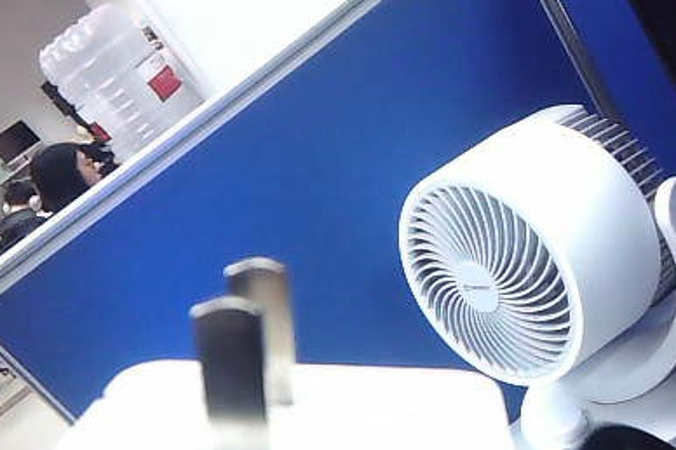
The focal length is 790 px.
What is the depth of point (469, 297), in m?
0.620
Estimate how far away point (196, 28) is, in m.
1.568
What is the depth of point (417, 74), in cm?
69.9
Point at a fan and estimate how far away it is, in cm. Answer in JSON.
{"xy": [563, 264], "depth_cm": 53.9}
